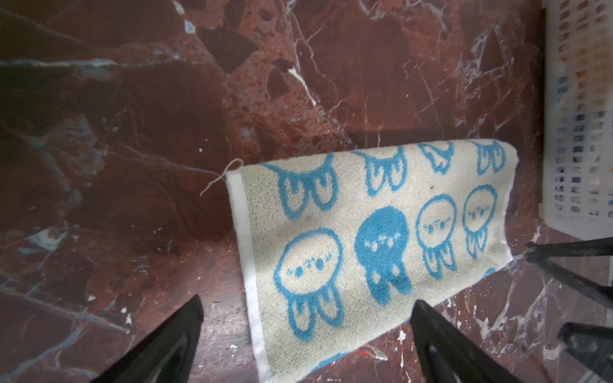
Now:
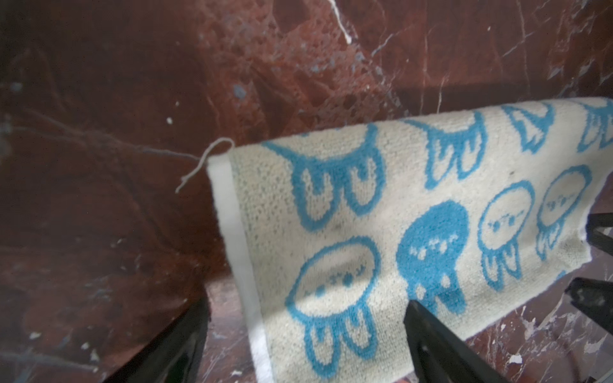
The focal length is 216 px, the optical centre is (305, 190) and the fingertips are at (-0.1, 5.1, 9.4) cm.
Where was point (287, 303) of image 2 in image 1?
[274, 277]
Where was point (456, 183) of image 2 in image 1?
[391, 193]
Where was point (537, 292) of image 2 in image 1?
[471, 283]
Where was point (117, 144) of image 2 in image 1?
[166, 163]
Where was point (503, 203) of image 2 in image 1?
[432, 211]
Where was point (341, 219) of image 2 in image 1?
[310, 212]
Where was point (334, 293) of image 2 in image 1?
[310, 274]
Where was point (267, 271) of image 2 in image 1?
[262, 245]
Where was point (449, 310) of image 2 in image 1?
[399, 291]
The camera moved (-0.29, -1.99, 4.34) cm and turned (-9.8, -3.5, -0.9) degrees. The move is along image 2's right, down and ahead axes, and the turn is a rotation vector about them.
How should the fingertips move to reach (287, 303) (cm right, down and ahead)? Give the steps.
In image 1: (274, 277)
Lens distortion: small
Corrected for the turn = (274, 277) rotated by (9.8, 3.5, 0.9) degrees = (288, 236)
Disparity in y = 236 - 303 = -67 px
Pixels from centre = 236 - 190 = 46 px
Depth = (focal length · move down - pixels from centre · move ahead) / disparity = (216 · (-1.99) - 46 · 4.34) / (-67) = (-429.84 - 199.64) / (-67) = -629.48 / (-67) = 9.4 cm
Right of the camera ≈ -0.8 cm
Down from the camera ≈ 4.6 cm
Offset = (right, down, depth) - fingertips = (-0.8, 4.6, 9.4) - (-0.1, 5.1, 9.4) = (-0.7, -0.5, 0.0) cm
Between the fingers? yes
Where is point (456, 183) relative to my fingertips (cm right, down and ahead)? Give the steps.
In image 1: (391, 193)
Lens distortion: small
Corrected for the turn = (391, 193) rotated by (9.8, 3.5, 0.9) degrees = (408, 157)
Disparity in x = 408 - 456 = -48 px
Pixels from centre = 408 - 305 = 103 px
Depth = (focal length · move right - pixels from centre · move ahead) / disparity = (216 · (-0.29) - 103 · 4.34) / (-48) = (-62.64 - 447.02) / (-48) = -509.66 / (-48) = 10.6 cm
Right of the camera = (x - centre x) · depth / focal length = (456 - 305) · 10.6 / 216 = 7.4 cm
Down from the camera = (y - centre y) · depth / focal length = (183 - 190) · 10.6 / 216 = -0.3 cm
Offset = (right, down, depth) - fingertips = (7.4, -0.3, 10.6) - (-0.1, 5.1, 9.4) = (7.5, -5.4, 1.2) cm
Between the fingers? no
